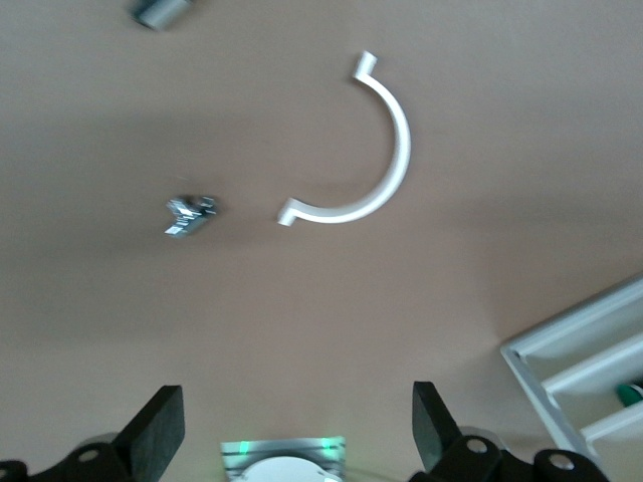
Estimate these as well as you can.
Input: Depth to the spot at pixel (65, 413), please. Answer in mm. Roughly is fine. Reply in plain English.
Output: Measured from the camera, the spot at pixel (65, 413) is 558 mm away.
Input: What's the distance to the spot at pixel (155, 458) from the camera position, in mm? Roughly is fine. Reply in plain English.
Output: The range from the camera to the spot at pixel (155, 458) is 125 mm.
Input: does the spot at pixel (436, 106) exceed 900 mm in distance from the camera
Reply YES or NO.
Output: NO.
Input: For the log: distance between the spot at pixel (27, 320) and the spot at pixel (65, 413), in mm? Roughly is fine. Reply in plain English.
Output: The direct distance between the spot at pixel (27, 320) and the spot at pixel (65, 413) works out to 163 mm.
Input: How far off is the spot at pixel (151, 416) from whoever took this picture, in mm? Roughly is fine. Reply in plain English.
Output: The camera is separated from the spot at pixel (151, 416) by 125 mm.
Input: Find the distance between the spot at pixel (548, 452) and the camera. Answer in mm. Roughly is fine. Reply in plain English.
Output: In camera coordinates, the spot at pixel (548, 452) has a depth of 101 mm.
